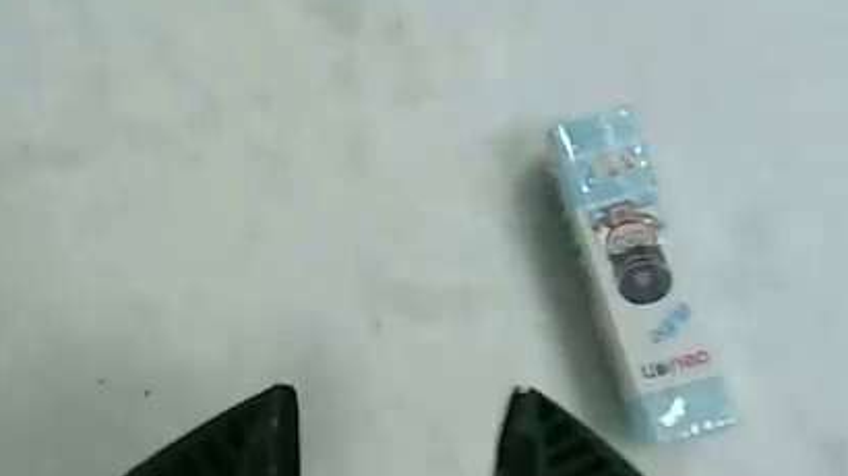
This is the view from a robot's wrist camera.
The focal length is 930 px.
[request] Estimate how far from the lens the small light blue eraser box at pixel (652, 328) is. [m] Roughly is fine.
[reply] 0.16 m
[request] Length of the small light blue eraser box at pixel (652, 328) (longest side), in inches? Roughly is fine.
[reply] 2 in
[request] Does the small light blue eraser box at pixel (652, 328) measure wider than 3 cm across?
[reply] No
